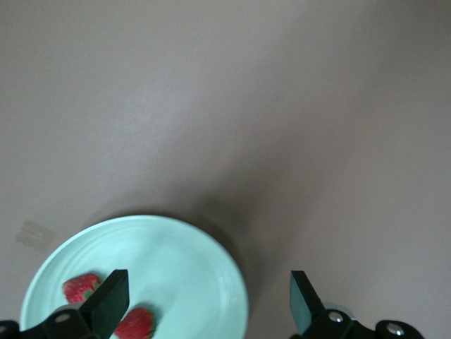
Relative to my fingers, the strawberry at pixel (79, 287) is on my left.
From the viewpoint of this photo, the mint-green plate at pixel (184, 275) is 265 mm away.
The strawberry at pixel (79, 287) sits 236 mm from the camera.
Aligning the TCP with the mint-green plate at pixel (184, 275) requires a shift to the left.
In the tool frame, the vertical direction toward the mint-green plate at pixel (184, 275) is down.
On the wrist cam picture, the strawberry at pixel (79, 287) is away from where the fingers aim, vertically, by 44 mm down.
